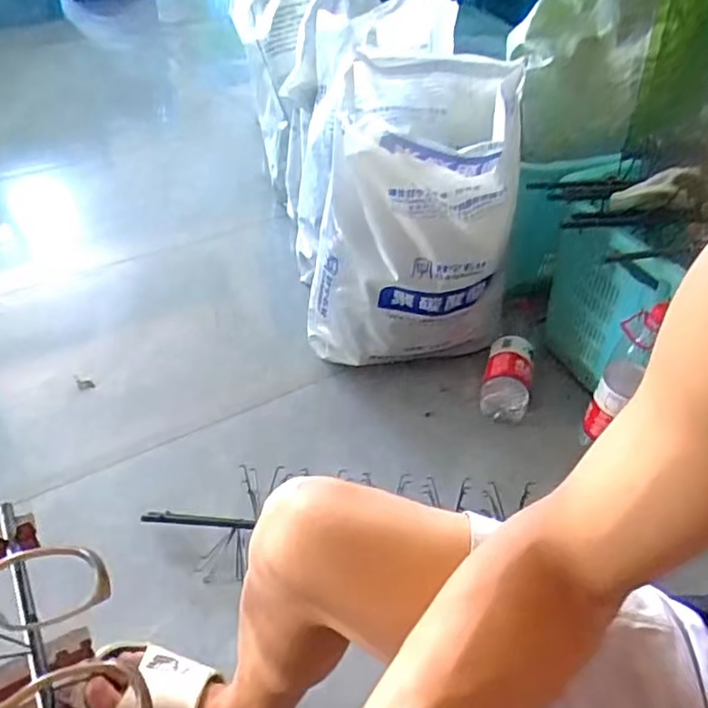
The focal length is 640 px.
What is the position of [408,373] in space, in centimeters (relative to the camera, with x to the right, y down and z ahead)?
(10.2, 3.6, 120.1)

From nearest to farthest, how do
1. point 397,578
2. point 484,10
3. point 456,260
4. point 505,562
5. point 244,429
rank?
point 505,562 < point 397,578 < point 456,260 < point 244,429 < point 484,10

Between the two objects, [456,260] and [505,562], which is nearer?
[505,562]

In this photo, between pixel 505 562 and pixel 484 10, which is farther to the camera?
pixel 484 10

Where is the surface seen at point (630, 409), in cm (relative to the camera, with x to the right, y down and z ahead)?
(15.3, 3.1, 35.7)

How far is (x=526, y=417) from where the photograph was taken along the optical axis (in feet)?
3.767

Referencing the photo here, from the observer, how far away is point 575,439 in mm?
1100

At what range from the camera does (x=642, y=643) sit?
1.400ft

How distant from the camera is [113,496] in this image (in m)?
1.023

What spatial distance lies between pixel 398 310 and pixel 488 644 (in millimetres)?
747

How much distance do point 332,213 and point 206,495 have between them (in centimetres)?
49.4

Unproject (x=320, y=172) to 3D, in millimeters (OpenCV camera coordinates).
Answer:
(-68, -373, 1329)

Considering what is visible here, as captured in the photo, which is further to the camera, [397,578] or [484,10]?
[484,10]

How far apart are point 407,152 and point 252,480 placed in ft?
1.733

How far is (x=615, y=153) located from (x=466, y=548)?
3.497 ft

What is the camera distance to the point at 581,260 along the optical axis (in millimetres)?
1036

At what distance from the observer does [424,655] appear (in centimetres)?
37.1

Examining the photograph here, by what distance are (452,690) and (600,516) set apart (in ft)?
0.414

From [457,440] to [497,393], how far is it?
0.107m

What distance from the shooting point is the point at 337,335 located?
3.876 feet

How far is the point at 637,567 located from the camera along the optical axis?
0.338 meters

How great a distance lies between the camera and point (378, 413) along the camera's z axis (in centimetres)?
114.2

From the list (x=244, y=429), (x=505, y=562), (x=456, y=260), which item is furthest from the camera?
(x=244, y=429)
